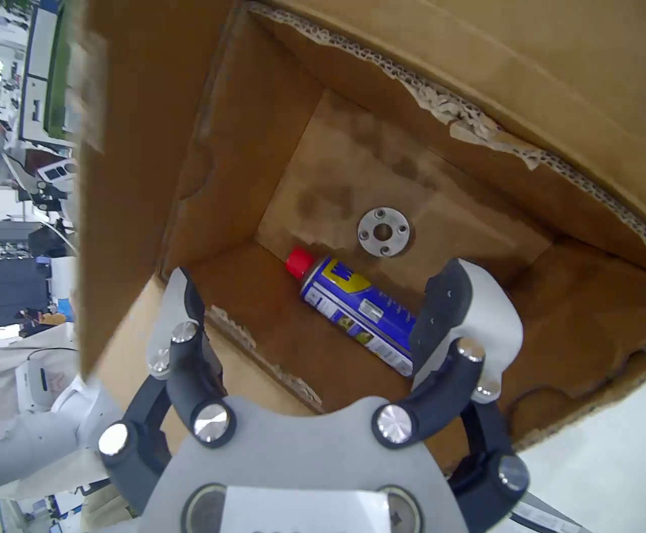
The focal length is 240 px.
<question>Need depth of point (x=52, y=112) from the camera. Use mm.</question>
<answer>1050 millimetres</answer>
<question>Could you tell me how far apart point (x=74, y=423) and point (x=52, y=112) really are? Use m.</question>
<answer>1.444 metres</answer>
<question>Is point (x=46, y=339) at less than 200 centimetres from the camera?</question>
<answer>yes</answer>
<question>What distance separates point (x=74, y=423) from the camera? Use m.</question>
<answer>0.394 metres</answer>
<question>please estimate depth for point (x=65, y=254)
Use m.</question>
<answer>2.246 metres</answer>
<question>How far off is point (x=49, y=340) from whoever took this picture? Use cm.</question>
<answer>72.3 centimetres</answer>
